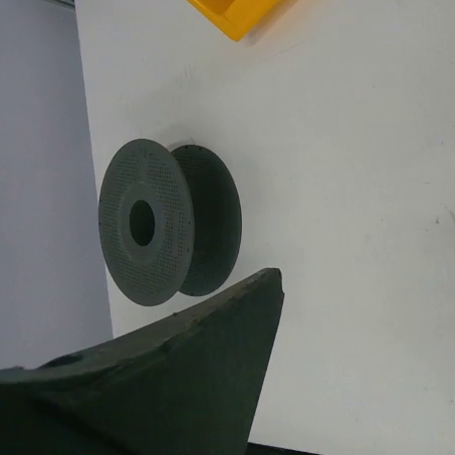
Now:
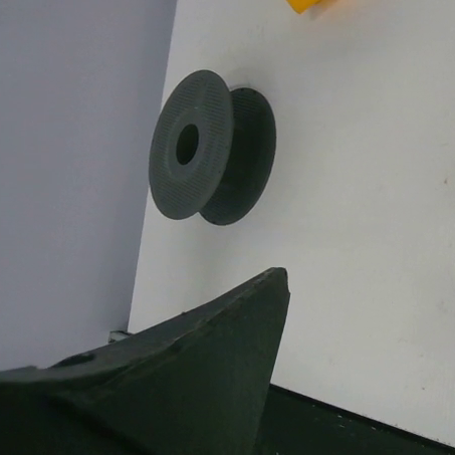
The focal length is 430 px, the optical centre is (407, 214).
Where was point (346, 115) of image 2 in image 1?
[310, 162]
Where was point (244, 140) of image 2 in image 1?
[203, 204]
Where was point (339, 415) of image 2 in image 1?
out of view
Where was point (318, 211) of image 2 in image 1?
[305, 268]
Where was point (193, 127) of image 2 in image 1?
[143, 203]
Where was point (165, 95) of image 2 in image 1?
[96, 162]
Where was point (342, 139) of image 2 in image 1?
[312, 189]
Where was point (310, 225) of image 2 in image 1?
[300, 284]
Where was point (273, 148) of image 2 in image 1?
[238, 207]
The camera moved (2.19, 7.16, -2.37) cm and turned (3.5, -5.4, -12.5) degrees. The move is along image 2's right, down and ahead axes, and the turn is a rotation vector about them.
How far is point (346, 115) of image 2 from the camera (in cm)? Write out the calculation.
Same point in image 1: (310, 162)
Lens distortion: small
With the camera's turn undone = (310, 162) rotated by (-3.5, 5.4, 12.5) degrees = (362, 174)
Parallax in y = 174 - 115 = 59 px
Pixels from centre = 174 - 214 = -40 px
Depth = (focal length * move down - pixels from centre * move ahead) / parallax = (430 * 7.16 - (-40) * (-2.37)) / 59 = (3078.8 - 94.8) / 59 = 2984 / 59 = 50.6 cm
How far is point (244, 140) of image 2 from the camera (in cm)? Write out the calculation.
Same point in image 1: (203, 204)
Lens distortion: small
With the camera's turn undone = (203, 204) rotated by (-3.5, 5.4, 12.5) degrees = (255, 192)
Parallax in y = 192 - 140 = 52 px
Pixels from centre = 192 - 214 = -22 px
Depth = (focal length * move down - pixels from centre * move ahead) / parallax = (430 * 7.16 - (-22) * (-2.37)) / 52 = (3078.8 - 52.14) / 52 = 3026.66 / 52 = 58.2 cm
